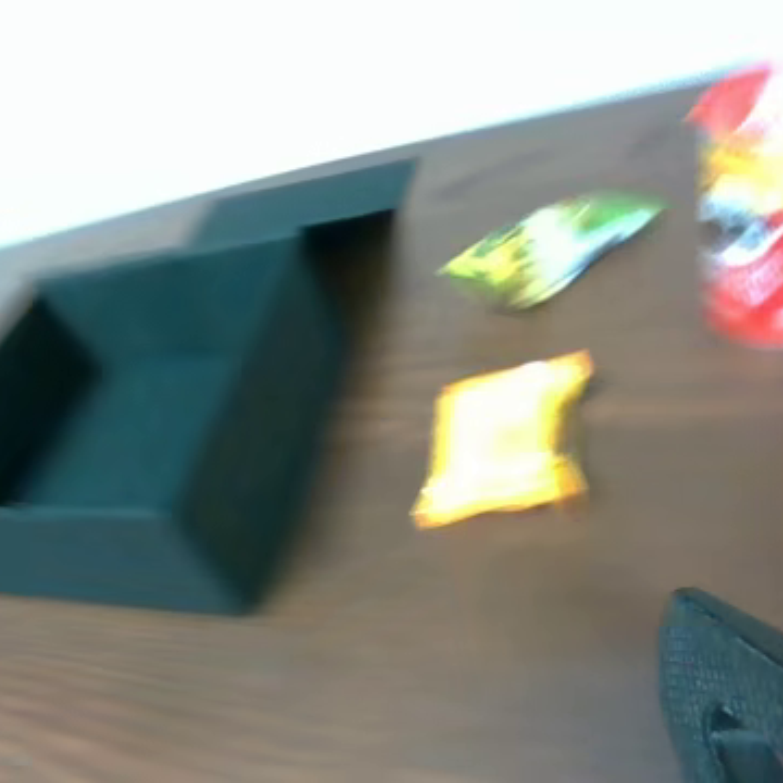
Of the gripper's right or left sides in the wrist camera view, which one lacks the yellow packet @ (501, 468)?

Left

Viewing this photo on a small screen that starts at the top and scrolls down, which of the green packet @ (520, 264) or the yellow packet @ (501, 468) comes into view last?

The yellow packet

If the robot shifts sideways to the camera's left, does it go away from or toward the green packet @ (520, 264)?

Away from

